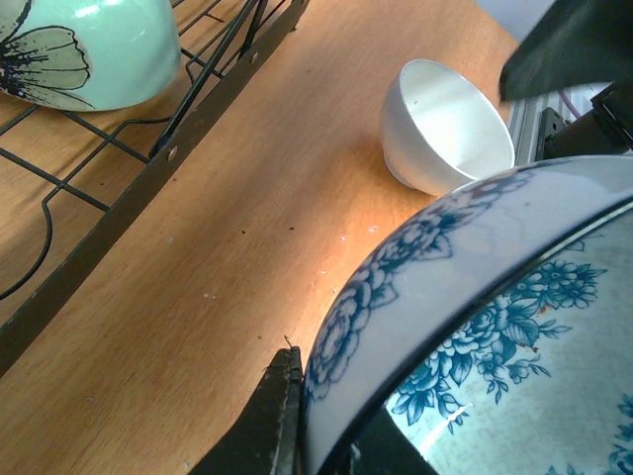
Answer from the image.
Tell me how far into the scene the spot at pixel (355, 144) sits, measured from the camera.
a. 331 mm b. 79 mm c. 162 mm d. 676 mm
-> a
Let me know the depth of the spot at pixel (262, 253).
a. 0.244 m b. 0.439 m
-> a
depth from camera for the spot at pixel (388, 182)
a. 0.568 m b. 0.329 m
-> b
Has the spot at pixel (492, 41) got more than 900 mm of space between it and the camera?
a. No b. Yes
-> a
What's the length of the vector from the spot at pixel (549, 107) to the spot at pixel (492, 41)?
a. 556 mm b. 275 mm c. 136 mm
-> c
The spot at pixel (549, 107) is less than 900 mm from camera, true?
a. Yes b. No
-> a
